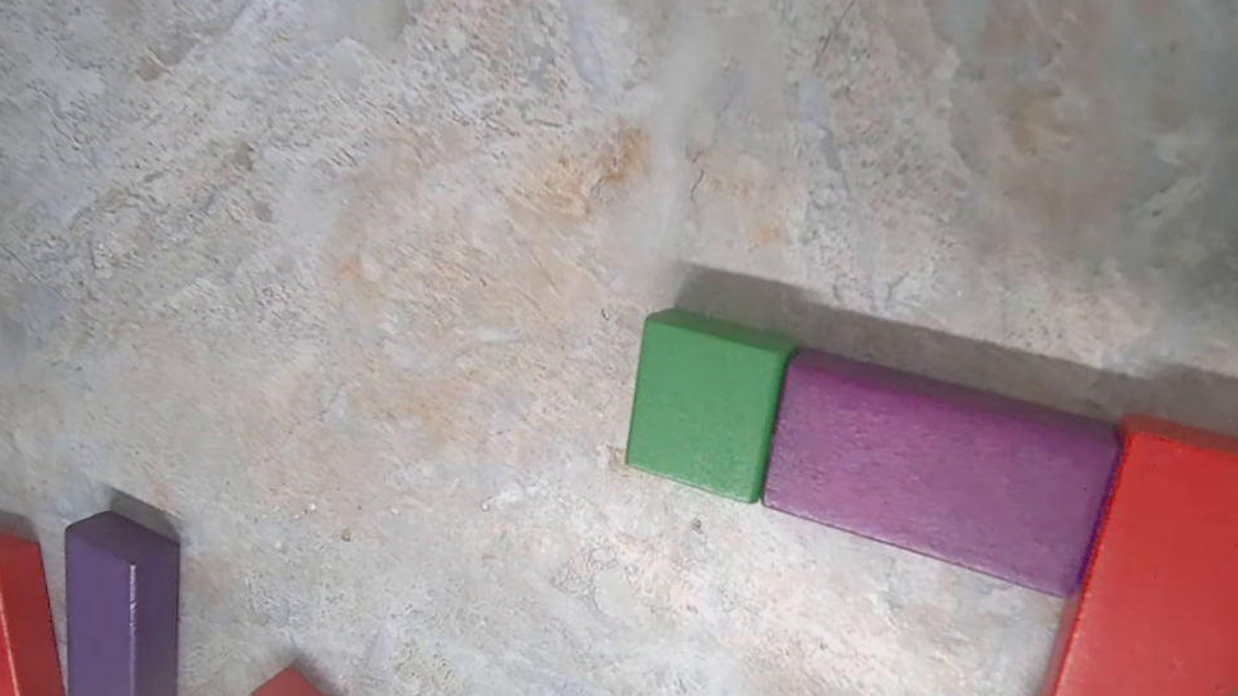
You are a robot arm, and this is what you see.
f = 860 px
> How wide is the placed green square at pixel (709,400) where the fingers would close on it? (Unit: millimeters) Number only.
31
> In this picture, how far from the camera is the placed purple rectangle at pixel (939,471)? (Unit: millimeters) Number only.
162
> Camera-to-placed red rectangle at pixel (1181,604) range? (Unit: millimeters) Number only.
151
